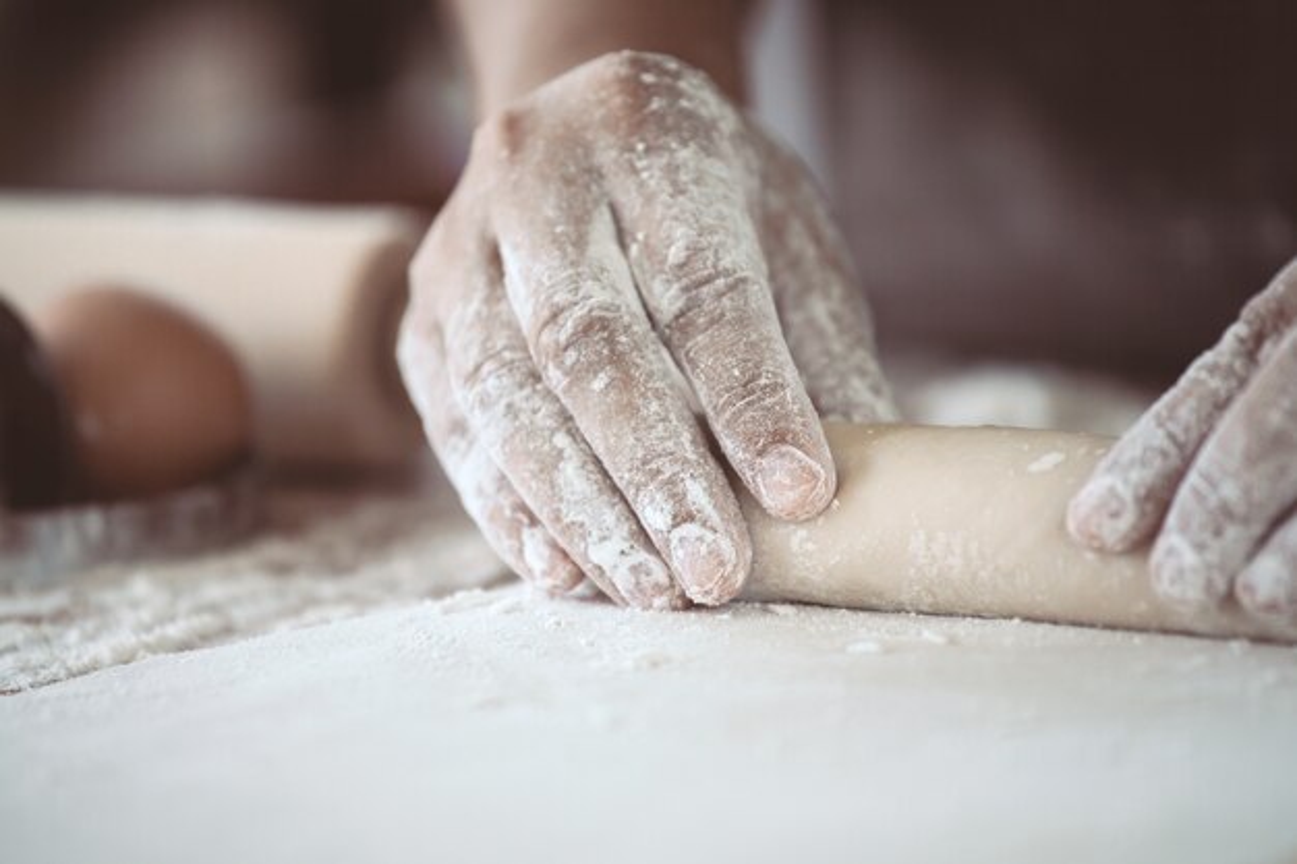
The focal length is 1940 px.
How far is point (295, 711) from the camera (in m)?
0.301
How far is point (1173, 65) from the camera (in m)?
0.551
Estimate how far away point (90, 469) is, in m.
0.443
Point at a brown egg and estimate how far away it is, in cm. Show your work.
Pixel: (146, 392)
Opposite edges: (63, 297), (218, 473)
Size in the image = sqrt((218 - 63)**2 + (473 - 297)**2) = 235 px
Real size ~ 5.5 cm
Depth = focal length * real size / size in the image = 1940 * 5.5 / 235 = 45.4 cm
